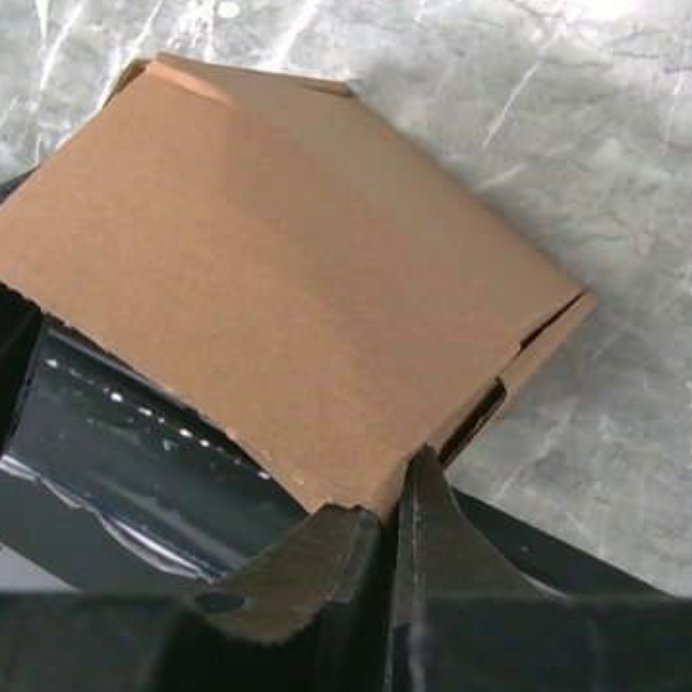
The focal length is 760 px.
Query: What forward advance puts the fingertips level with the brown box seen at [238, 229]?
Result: About 3.3 centimetres
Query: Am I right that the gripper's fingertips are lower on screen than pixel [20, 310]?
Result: Yes
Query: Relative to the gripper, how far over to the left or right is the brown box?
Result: 3.1 centimetres to the left
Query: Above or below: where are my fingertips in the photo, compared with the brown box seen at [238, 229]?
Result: Below
